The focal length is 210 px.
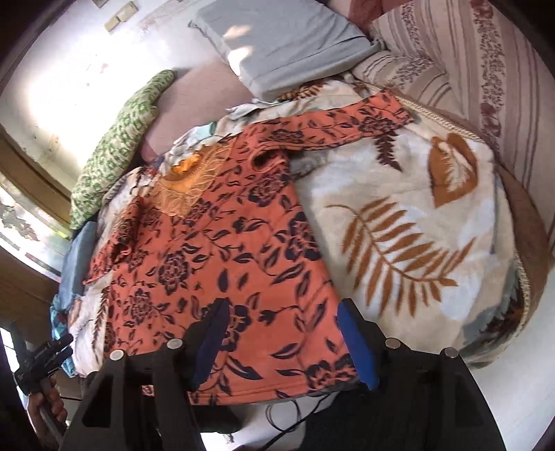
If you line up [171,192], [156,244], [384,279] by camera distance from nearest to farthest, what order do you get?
[384,279] < [156,244] < [171,192]

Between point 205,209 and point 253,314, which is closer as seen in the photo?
point 253,314

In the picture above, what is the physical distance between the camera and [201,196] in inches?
16.30

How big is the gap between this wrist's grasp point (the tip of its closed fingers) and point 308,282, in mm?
101

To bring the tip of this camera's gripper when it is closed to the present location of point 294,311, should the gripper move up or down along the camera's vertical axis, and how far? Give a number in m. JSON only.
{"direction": "down", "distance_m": 0.036}

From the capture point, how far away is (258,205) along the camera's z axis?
0.32m

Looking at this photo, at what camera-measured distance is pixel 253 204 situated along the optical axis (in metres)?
0.33

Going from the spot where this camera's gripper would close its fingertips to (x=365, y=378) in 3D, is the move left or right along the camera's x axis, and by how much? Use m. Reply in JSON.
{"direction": "right", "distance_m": 0.032}

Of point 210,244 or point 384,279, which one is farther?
point 210,244

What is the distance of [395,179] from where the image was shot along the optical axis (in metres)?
0.25

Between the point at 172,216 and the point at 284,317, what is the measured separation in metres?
0.34

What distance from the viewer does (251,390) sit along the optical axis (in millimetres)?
203

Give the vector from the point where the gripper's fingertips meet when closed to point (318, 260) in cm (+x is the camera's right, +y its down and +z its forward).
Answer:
(4.0, -1.9, 10.2)

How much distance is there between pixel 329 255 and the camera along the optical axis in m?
0.24

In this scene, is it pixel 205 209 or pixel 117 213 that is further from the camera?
pixel 117 213

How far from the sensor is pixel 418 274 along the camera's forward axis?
0.19 m

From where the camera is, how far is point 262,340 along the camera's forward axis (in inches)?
8.82

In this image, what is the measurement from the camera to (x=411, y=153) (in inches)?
10.62

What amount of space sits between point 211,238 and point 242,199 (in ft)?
0.27

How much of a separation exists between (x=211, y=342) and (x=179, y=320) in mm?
233

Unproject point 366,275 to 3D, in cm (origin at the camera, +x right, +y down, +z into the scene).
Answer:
(9.2, 3.4, 21.8)

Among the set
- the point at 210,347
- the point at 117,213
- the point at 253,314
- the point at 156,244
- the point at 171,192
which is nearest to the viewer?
the point at 210,347

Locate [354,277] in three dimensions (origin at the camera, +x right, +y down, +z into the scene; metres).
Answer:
(0.080, 0.037, 0.223)

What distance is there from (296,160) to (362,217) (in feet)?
0.55

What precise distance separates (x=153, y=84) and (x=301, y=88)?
0.56m

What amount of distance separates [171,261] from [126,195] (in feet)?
1.76

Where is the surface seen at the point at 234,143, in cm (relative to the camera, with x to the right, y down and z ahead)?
(-11.3, -23.9, 46.0)
